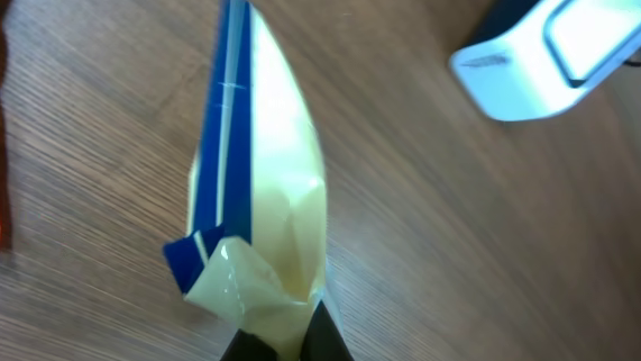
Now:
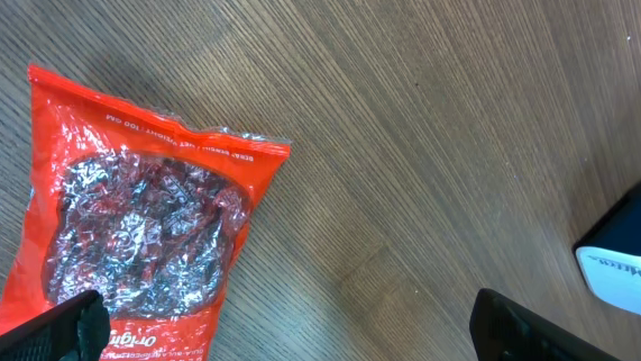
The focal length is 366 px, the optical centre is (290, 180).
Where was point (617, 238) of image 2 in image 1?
[482, 35]
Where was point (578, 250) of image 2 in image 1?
[451, 61]
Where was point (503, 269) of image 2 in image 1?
[368, 91]
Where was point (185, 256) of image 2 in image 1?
out of view
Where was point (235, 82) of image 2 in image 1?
out of view
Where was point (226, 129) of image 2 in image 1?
out of view
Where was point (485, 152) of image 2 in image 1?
out of view
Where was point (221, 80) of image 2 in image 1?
out of view
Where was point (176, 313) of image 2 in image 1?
out of view
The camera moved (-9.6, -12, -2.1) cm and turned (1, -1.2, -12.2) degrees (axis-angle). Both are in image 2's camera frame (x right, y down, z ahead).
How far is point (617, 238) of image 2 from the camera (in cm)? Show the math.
In image 1: (482, 35)
Lens distortion: small
With the camera's turn undone = (482, 35) rotated by (-1, 1.2, 12.2) degrees = (517, 85)
Shift in y = 85 - 238 = -153 px
Pixels from centre = 85 - 180 = -95 px
Depth = (focal length · move down - pixels from centre · move ahead) / shift = (366 · (-12) - (-95) · (-2.1)) / (-153) = (-4392 - 199.5) / (-153) = -4591.5 / (-153) = 30.0 cm
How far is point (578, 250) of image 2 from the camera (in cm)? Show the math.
In image 1: (451, 61)
Lens distortion: small
With the camera's turn undone = (451, 61) rotated by (-1, 1.2, 12.2) degrees = (480, 104)
Shift in y = 104 - 250 = -146 px
Pixels from centre = 104 - 180 = -76 px
Depth = (focal length · move down - pixels from centre · move ahead) / shift = (366 · (-12) - (-76) · (-2.1)) / (-146) = (-4392 - 159.6) / (-146) = -4551.6 / (-146) = 31.2 cm
